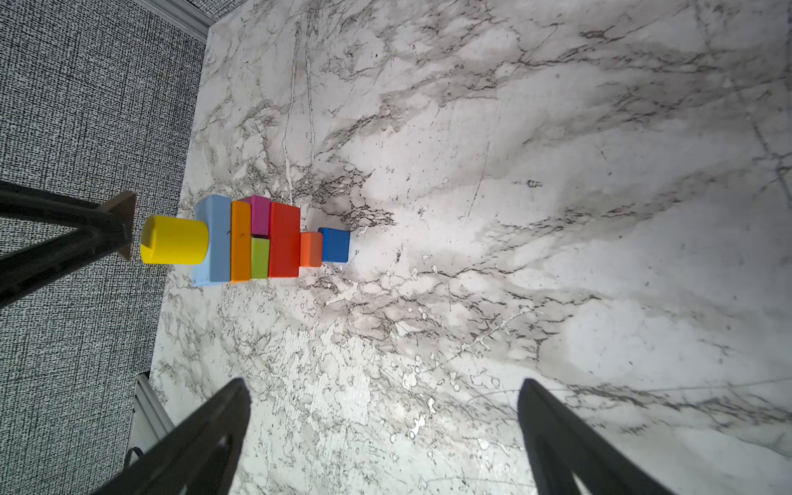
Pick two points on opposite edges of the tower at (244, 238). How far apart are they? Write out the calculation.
Actual size ≈ 5.9 cm
Opposite edges: (241, 199), (248, 280)
Size in pixels = sqrt((248 - 241)^2 + (280 - 199)^2) = 81 px
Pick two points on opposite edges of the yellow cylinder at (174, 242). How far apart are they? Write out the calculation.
Actual size ≈ 2.9 cm
Opposite edges: (174, 264), (175, 218)
Size in pixels = sqrt((175 - 174)^2 + (264 - 218)^2) = 46 px
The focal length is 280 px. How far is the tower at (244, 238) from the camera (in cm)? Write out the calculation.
Depth = focal length * actual size / size in pixels = 280 * 5.9 / 81 = 20.4 cm
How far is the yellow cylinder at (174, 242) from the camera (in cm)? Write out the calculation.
Depth = focal length * actual size / size in pixels = 280 * 2.9 / 46 = 17.7 cm
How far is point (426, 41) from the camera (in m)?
0.248
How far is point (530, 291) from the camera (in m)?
0.180
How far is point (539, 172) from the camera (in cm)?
18.4
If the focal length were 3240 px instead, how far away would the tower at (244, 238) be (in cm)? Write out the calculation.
Depth = focal length * actual size / size in pixels = 3240 * 5.9 / 81 = 236.0 cm
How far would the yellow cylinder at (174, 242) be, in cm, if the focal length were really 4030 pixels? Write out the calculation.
Depth = focal length * actual size / size in pixels = 4030 * 2.9 / 46 = 254.1 cm
